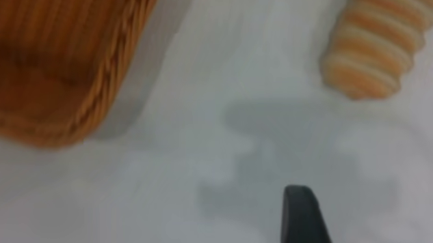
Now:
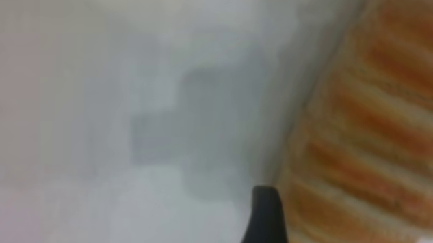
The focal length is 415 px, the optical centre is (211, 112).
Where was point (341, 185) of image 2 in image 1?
[361, 33]
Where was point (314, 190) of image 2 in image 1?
[348, 38]
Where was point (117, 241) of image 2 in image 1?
[238, 89]
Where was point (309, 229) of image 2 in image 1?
[345, 57]
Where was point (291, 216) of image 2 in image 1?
[336, 53]
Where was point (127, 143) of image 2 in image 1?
[252, 31]
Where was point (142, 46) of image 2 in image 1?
out of view
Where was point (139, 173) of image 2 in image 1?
[256, 49]
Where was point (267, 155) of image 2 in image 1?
[323, 47]
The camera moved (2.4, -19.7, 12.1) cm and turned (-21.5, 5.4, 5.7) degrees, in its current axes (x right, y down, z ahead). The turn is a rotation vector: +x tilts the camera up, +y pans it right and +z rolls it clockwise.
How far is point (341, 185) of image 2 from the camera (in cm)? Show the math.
Same point in image 1: (361, 33)
Lens distortion: small
Corrected for the turn = (361, 33) rotated by (21.5, -5.4, -5.7) degrees = (321, -160)
Shift in y = -160 - 185 = -345 px
Pixels from centre = -160 - 112 = -272 px
Depth = (focal length · move down - pixels from centre · move ahead) / shift = (415 · (-19.7) - (-272) · 12.1) / (-345) = (-8175.5 - (-3291.2)) / (-345) = -4884.3 / (-345) = 14.2 cm
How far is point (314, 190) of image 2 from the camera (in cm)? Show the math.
Same point in image 1: (348, 38)
Lens distortion: small
Corrected for the turn = (348, 38) rotated by (21.5, -5.4, -5.7) degrees = (306, -152)
Shift in y = -152 - 190 = -342 px
Pixels from centre = -152 - 112 = -264 px
Depth = (focal length · move down - pixels from centre · move ahead) / shift = (415 · (-19.7) - (-264) · 12.1) / (-342) = (-8175.5 - (-3194.4)) / (-342) = -4981.1 / (-342) = 14.6 cm
